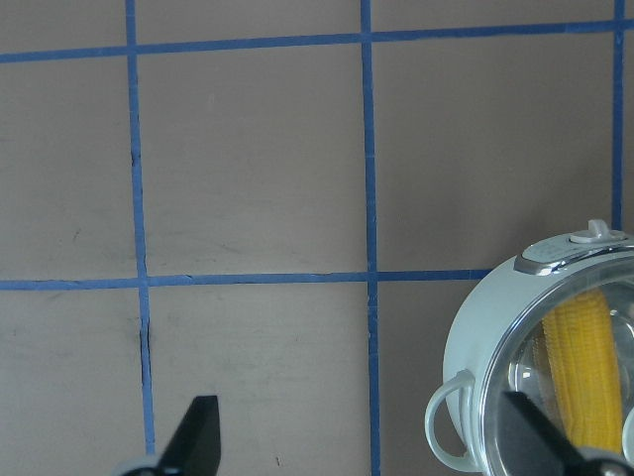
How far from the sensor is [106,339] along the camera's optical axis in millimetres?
491

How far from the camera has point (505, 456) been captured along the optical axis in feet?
0.46

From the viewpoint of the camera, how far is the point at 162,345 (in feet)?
1.60

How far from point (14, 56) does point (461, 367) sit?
1.772 feet

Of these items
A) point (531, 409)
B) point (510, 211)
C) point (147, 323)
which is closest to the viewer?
point (531, 409)

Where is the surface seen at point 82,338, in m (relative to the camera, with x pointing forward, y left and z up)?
(0.492, 0.257, -0.109)

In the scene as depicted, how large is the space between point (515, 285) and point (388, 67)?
0.24m

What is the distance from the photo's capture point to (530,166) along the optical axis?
454 millimetres

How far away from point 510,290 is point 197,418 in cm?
29.8

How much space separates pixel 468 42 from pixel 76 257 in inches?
18.09

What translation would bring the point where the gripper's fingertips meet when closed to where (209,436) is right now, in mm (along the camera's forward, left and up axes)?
(-27, 44, 0)

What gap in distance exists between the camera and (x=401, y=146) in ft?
1.51

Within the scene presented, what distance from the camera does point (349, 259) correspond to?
470 mm

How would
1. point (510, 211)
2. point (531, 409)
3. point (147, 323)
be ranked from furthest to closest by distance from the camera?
point (147, 323) → point (510, 211) → point (531, 409)

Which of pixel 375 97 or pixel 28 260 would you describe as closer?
pixel 375 97

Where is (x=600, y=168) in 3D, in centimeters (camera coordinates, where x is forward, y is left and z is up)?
(44.9, -27.5, 6.8)

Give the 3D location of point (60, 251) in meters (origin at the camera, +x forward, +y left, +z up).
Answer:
(0.489, 0.278, -0.015)

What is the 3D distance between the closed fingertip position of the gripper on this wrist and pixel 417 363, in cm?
33.0

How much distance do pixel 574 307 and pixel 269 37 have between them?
37.5 centimetres

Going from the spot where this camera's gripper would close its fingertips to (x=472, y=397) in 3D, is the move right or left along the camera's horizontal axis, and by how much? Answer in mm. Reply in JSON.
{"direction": "right", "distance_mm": 102}

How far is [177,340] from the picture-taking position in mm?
486

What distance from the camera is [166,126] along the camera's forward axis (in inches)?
18.66

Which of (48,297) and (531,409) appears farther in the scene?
(48,297)

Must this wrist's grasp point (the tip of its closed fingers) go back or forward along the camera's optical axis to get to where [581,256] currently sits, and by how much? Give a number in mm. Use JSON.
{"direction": "forward", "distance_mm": 183}

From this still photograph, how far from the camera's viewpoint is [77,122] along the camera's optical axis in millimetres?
480

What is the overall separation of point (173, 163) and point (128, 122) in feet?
0.21
